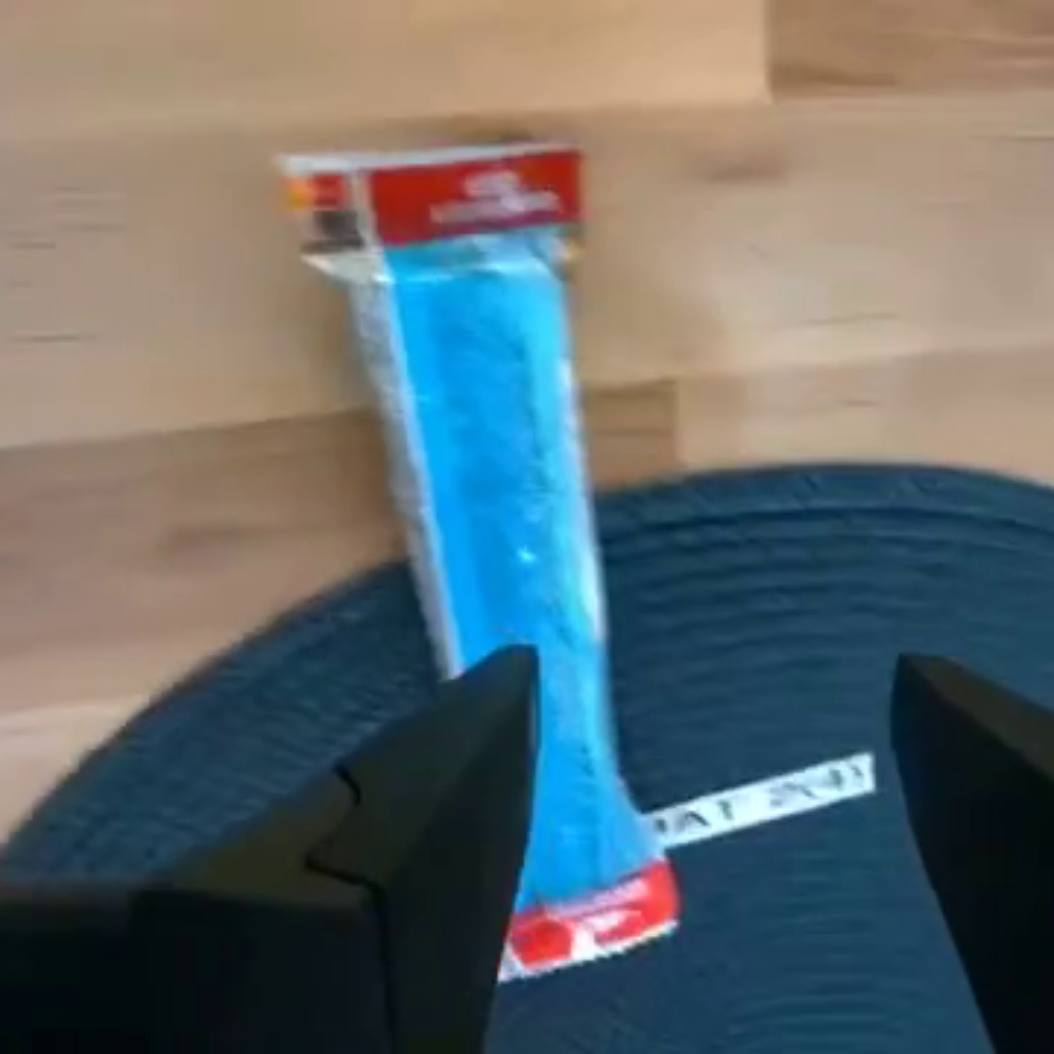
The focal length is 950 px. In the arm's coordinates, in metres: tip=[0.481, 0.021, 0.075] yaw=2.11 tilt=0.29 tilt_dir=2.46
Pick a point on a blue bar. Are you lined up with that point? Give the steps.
Blue bar: pixel (490, 499)
Spot straight below the gripper: (609, 556)
Offset right in the image ≈ -0.022 m
Offset up in the image ≈ 0.016 m
Image right, in the arm's axes = (cos(yaw), sin(yaw)) = (cos(2.11), sin(2.11)) = (-0.513, 0.858)
Image up, in the arm's axes = (-sin(yaw), cos(yaw)) = (-0.858, -0.513)
Move = offset right · image right + offset up · image up = -0.022 · (-0.513, 0.858) + 0.016 · (-0.858, -0.513) = (-0.002, -0.027) m
Target = tip + move = (0.481, 0.021) + (-0.002, -0.027) = (0.479, -0.006) m
Length of the move = √((-0.002)² + (-0.027)²) = 0.027 m
Lined up (within 0.02 m)? 0.027 ≥ 0.02, so no
